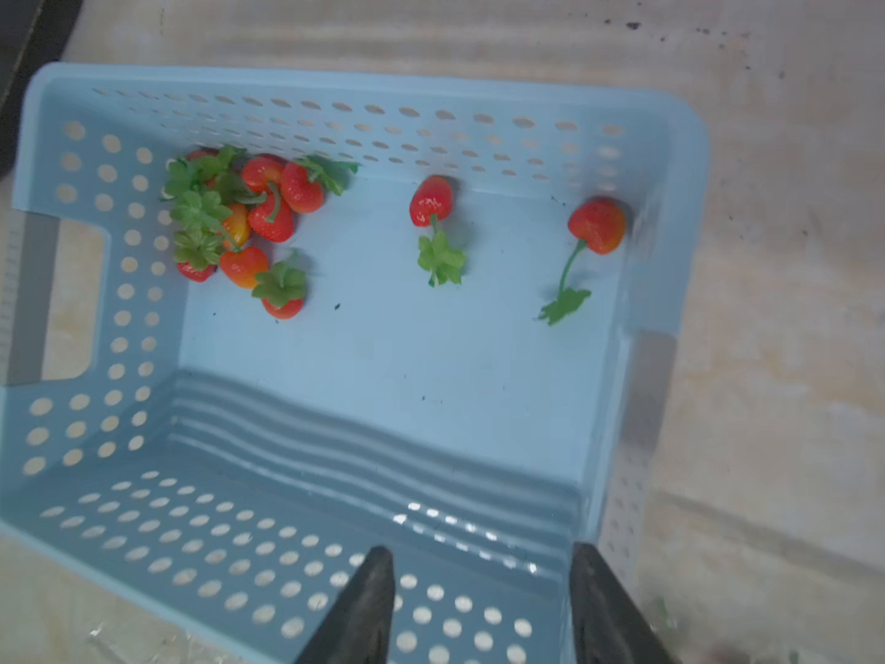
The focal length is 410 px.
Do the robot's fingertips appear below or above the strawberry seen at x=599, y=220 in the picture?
below

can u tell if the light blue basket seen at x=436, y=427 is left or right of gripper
left

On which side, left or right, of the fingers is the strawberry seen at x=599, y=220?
right

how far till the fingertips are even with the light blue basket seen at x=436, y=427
11.0 centimeters

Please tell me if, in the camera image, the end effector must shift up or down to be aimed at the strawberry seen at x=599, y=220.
up

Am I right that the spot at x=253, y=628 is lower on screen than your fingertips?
yep

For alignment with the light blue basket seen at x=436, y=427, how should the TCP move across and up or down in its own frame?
2.7 centimeters left, 6.5 centimeters down

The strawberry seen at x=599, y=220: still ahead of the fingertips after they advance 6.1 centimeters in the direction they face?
yep

